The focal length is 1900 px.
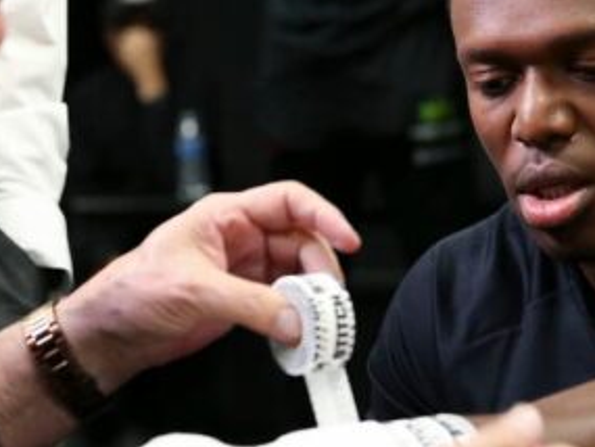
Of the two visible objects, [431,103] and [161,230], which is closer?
[161,230]

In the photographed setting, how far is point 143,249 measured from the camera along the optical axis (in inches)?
62.0

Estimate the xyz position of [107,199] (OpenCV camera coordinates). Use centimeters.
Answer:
(-51, -7, 513)

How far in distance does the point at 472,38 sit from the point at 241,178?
427 centimetres

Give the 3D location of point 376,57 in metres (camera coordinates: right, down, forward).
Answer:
(0.16, -0.34, 3.87)

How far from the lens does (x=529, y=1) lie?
1.76m

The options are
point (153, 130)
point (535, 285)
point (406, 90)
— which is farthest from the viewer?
point (153, 130)

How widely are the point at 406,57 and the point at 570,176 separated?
2099 mm

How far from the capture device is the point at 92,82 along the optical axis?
17.8 ft

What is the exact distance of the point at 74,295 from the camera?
5.19 ft

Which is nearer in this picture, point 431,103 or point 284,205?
point 284,205

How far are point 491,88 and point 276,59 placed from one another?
2206mm

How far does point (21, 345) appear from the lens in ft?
5.24

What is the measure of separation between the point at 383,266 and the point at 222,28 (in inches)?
78.4

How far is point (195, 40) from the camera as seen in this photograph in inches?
260

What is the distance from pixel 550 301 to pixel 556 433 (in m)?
0.48

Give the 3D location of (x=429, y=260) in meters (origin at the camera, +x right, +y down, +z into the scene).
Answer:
(0.13, 0.04, 1.95)

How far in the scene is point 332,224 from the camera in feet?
5.12

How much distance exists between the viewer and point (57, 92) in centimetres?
192

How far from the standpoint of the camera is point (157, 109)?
5328 millimetres

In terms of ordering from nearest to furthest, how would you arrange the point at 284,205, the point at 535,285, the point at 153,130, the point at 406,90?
the point at 284,205
the point at 535,285
the point at 406,90
the point at 153,130

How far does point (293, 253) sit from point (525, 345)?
317 mm
